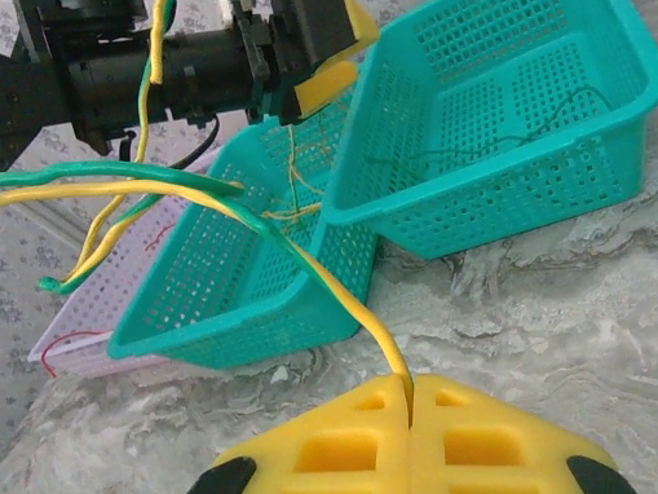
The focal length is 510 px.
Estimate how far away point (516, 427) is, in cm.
7.1
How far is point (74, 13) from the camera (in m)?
0.293
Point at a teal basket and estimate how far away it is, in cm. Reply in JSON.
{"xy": [504, 97], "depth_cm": 56.7}
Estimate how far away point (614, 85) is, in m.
0.438
